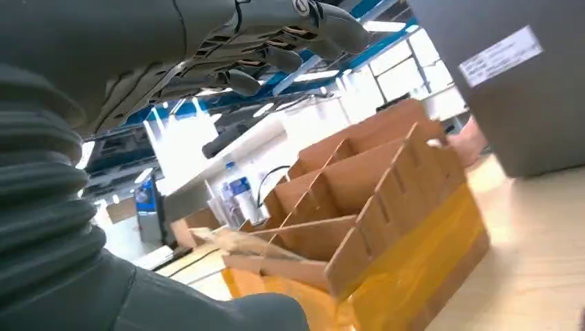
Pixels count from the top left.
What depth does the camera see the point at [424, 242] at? 198 millimeters
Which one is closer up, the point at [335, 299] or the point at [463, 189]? the point at [335, 299]
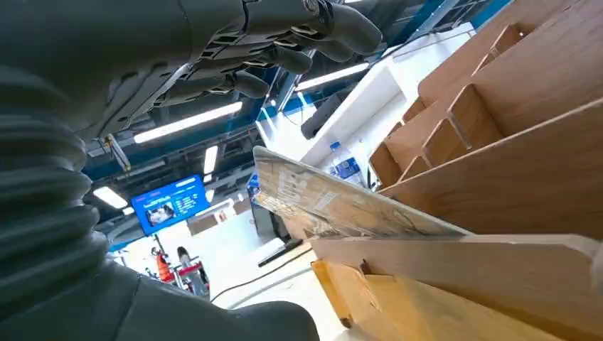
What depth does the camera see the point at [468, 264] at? 68 millimeters
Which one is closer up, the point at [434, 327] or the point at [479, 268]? the point at [479, 268]
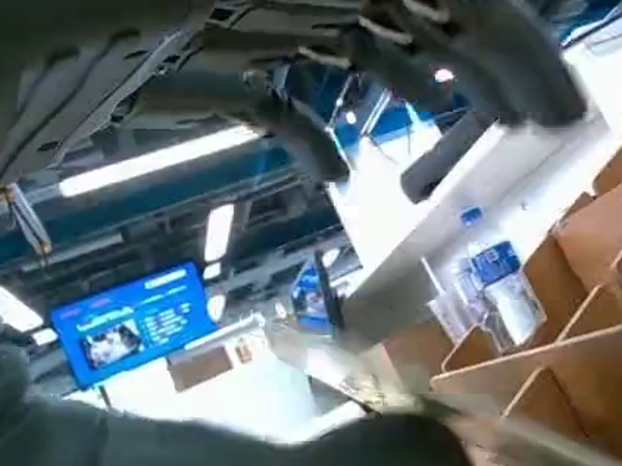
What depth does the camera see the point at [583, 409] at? 125 millimeters
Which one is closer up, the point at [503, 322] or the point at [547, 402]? the point at [547, 402]
